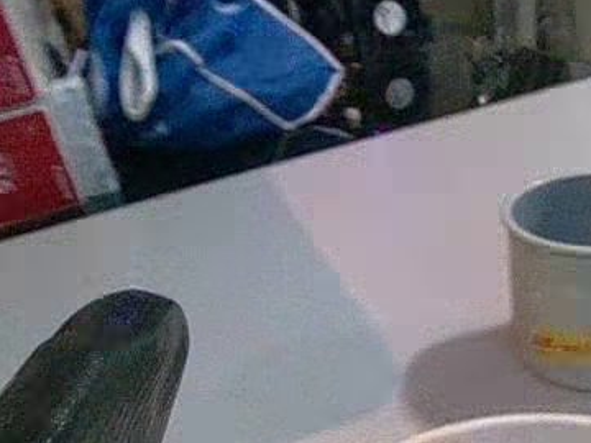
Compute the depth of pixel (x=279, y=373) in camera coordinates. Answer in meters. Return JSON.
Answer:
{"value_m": 0.350}
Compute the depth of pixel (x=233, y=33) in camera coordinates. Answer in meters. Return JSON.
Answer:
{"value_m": 0.743}
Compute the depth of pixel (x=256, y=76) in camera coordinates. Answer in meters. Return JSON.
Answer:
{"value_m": 0.741}
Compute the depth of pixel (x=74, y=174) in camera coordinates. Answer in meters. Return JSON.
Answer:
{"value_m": 0.666}
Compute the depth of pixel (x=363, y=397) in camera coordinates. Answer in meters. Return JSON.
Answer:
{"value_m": 0.318}
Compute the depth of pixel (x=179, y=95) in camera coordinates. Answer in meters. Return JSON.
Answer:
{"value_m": 0.710}
